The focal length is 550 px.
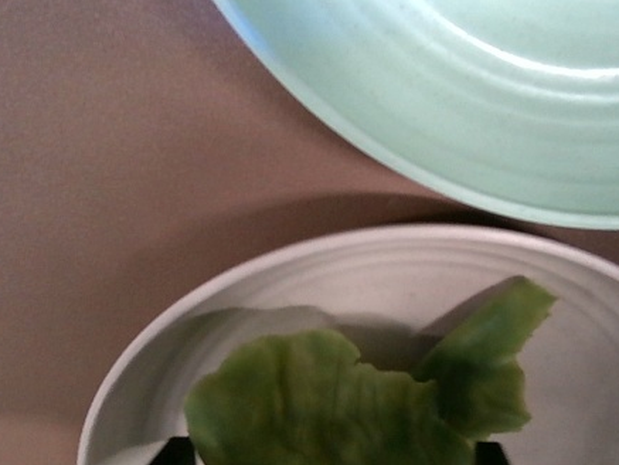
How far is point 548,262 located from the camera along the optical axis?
5.17 inches

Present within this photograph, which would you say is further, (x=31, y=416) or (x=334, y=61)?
(x=31, y=416)

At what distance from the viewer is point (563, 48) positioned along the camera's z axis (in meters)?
0.120

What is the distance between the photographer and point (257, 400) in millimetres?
129

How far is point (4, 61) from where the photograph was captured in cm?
13.7

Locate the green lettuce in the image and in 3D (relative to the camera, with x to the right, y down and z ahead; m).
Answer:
[339,460], at (0.007, 0.056, 0.133)

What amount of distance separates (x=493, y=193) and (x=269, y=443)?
77 mm

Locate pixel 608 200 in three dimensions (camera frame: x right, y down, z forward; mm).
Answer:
(67, -7, 117)

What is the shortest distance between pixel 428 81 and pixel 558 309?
0.241ft

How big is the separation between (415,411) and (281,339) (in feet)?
0.129

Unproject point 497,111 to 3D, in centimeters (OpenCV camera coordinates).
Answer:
(4.2, -2.7, 12.0)

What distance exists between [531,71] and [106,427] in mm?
142

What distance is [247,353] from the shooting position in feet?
0.429

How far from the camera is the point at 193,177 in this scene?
0.145 meters

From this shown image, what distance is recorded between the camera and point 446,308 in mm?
150

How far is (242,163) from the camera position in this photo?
142mm

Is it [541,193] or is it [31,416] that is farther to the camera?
[31,416]
